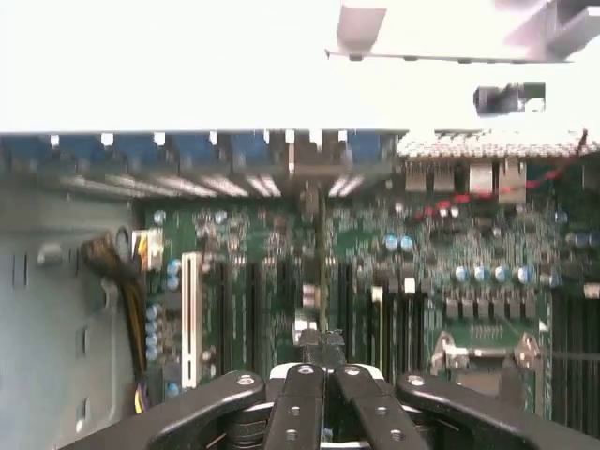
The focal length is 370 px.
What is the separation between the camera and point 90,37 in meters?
0.269

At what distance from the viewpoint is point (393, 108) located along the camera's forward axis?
9.9 cm

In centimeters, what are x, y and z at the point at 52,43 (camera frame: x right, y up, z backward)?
(-18.3, 13.8, -27.0)

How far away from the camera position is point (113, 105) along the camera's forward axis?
3.95 inches

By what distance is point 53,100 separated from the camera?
10.1 centimetres

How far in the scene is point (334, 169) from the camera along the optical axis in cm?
14.3

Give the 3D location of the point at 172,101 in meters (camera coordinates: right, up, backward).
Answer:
(-0.034, 0.035, -0.100)

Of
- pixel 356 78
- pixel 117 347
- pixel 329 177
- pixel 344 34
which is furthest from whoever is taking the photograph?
pixel 344 34

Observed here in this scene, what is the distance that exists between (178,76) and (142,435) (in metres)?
0.088

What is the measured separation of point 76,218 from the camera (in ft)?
0.616

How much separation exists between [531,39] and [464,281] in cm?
18.2

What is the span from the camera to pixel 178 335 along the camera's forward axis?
250 millimetres

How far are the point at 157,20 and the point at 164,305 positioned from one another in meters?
0.207

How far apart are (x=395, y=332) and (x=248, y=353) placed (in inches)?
3.89

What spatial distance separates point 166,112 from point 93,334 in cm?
15.7

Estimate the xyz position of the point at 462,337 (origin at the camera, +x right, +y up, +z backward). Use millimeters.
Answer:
(110, -72, -246)

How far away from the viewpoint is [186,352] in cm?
23.8

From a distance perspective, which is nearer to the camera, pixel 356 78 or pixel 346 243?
pixel 356 78

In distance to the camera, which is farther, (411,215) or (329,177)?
(411,215)

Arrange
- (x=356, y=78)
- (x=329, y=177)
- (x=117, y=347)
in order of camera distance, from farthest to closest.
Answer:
(x=117, y=347)
(x=329, y=177)
(x=356, y=78)

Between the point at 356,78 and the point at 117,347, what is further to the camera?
the point at 117,347

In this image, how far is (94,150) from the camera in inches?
5.31

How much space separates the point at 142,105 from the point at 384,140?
84mm
